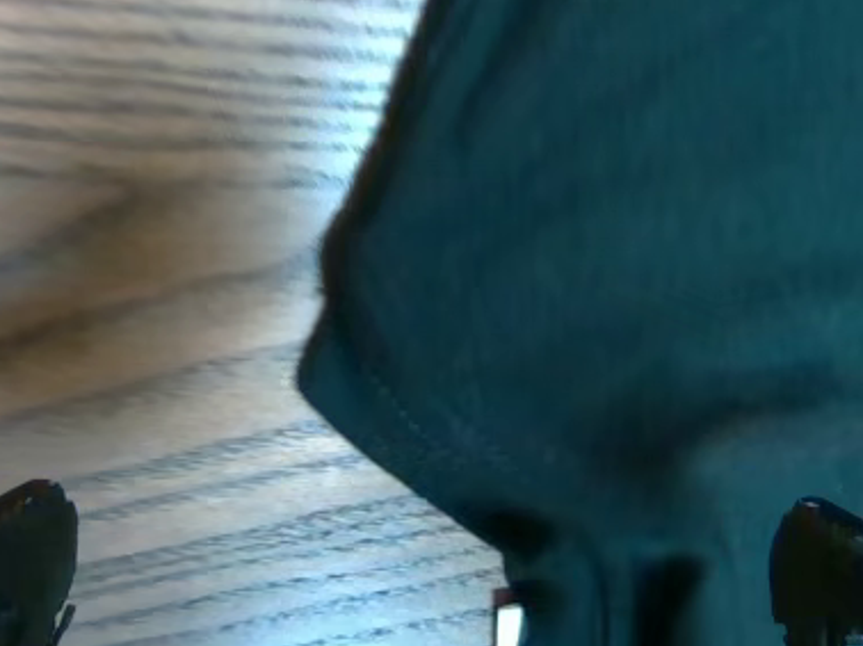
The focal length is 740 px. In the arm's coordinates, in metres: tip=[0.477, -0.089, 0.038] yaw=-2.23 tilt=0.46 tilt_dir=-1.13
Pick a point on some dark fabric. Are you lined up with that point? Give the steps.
Dark fabric: at (743, 238)
Where the gripper would land: (372, 431)
Offset right in the picture ~ 0.075 m
Offset up in the picture ~ 0.037 m
Picture right, in the arm's axes = (cos(yaw), sin(yaw)) = (cos(-2.23), sin(-2.23)) = (-0.612, -0.790)
Picture up, in the arm's axes = (-sin(yaw), cos(yaw)) = (0.790, -0.612)
Move = offset right * picture right + offset up * picture up = 0.075 * (-0.612, -0.790) + 0.037 * (0.790, -0.612) = (-0.017, -0.082) m
Target = tip + move = (0.477, -0.089) + (-0.017, -0.082) = (0.460, -0.171) m
Length of the move = sqrt((-0.017)**2 + (-0.082)**2) = 0.084 m
Lined up (within 0.02 m)? 0.084 >= 0.02, so no
